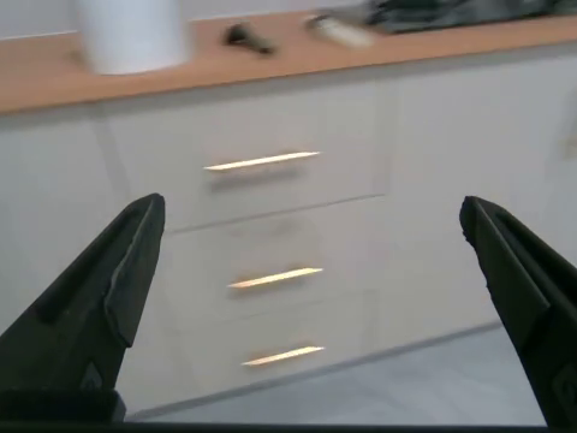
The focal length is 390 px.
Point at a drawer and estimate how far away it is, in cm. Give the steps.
Position in the image: (249, 149)
Edge pixels: (125, 168), (374, 133)
Size in the image = √((374 − 125)² + (168 − 133)²) = 251 px
Actual size ≈ 36.3 cm
Distance = focal length × actual size / size in the image = 390 × 36.3 / 251 = 56.4 cm
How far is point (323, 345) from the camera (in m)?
0.841
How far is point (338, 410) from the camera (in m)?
0.899
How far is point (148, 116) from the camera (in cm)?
50.2
